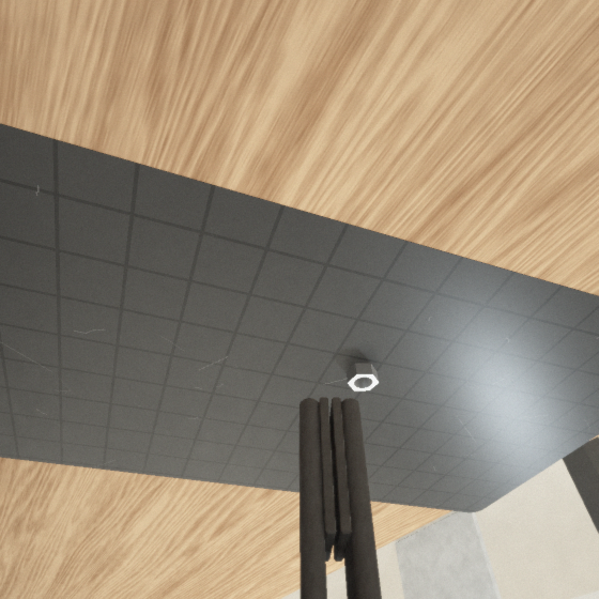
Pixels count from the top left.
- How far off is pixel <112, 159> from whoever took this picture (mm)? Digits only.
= 171
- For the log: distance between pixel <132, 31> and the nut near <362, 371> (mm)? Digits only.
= 193
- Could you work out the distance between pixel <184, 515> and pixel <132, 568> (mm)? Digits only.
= 172
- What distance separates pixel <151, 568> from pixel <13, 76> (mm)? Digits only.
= 533
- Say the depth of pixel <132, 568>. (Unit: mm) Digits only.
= 510
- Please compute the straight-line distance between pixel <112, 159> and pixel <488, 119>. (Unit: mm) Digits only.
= 142
